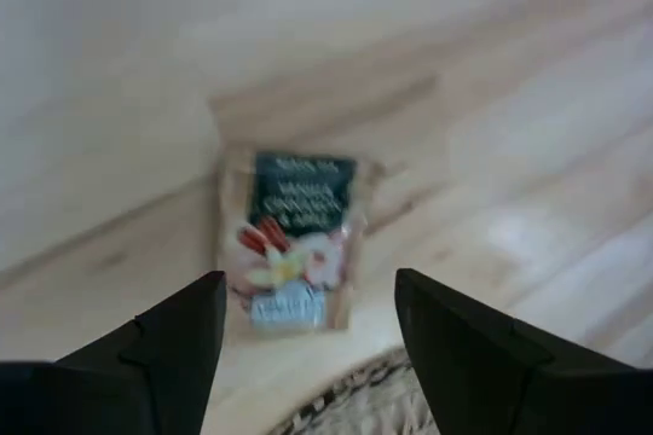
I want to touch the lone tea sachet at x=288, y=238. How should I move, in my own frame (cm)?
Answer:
Left: 0.7 cm, up: 0.0 cm and forward: 3.7 cm.
